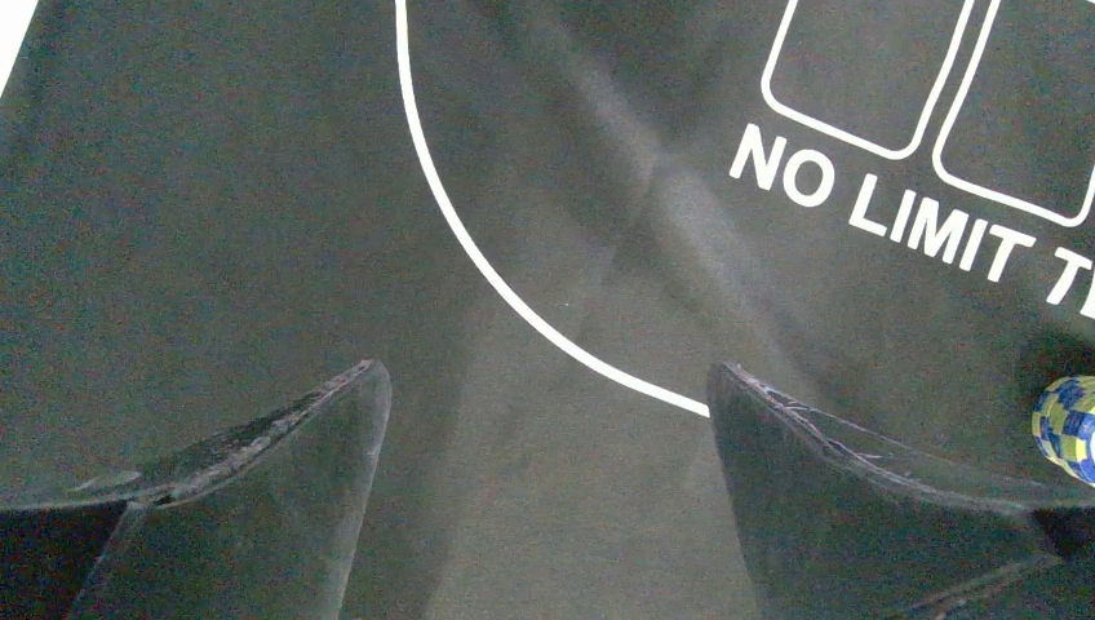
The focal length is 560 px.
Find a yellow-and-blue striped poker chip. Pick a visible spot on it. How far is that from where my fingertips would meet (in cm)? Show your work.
Where the fingertips would meet: pixel (542, 377), depth ≈ 14.9 cm
Yellow-and-blue striped poker chip: pixel (1062, 420), depth ≈ 22.4 cm
Ahead = object depth - fingertip depth = 22.4 - 14.9 = 7.5 cm
Right of the fingertips ≈ 21.0 cm
Down from the fingertips ≈ 2.7 cm
Straight-line distance = sqrt(ahead^2 + right^2 + down^2) = sqrt(7.5^2 + 21.0^2 + 2.7^2) = 22.5 cm
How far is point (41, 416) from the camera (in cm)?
20.8
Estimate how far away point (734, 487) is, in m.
0.127
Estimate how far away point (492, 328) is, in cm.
21.8
